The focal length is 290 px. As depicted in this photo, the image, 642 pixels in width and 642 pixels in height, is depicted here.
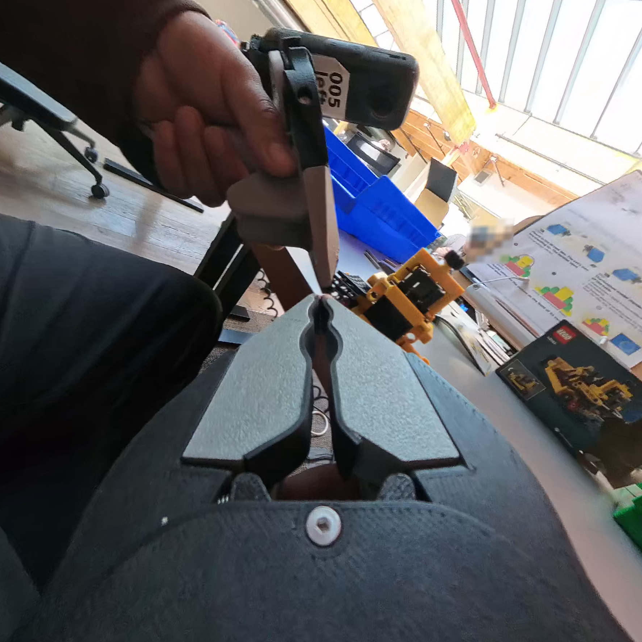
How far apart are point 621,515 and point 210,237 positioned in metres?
1.915

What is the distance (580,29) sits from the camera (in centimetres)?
460.7

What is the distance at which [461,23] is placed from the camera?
4.950 m

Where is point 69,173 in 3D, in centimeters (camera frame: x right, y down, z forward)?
(-117.6, -69.1, 138.6)

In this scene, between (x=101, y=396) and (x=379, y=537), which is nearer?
(x=379, y=537)

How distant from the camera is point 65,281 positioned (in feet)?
0.887

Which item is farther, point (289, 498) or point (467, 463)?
point (289, 498)

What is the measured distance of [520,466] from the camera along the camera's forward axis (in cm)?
6.3

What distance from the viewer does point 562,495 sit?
0.813ft

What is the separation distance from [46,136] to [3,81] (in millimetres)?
1790

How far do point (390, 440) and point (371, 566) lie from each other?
2.7 cm

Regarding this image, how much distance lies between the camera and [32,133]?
55.70 inches

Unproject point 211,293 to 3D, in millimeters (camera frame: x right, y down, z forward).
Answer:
(-161, -41, 434)

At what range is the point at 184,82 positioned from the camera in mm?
171

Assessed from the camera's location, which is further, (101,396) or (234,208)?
(101,396)

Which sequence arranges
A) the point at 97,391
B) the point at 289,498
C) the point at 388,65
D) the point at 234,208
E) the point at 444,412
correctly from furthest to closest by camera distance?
the point at 97,391
the point at 388,65
the point at 234,208
the point at 289,498
the point at 444,412

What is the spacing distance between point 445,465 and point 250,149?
0.607 feet

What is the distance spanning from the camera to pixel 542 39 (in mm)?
4935

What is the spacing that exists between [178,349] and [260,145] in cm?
29.6

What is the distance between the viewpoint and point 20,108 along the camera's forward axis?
0.262 metres

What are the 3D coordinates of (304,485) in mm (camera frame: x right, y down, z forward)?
(-7, 68, 119)

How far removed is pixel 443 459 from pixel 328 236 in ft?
0.414

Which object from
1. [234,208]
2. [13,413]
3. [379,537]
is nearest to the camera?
[379,537]
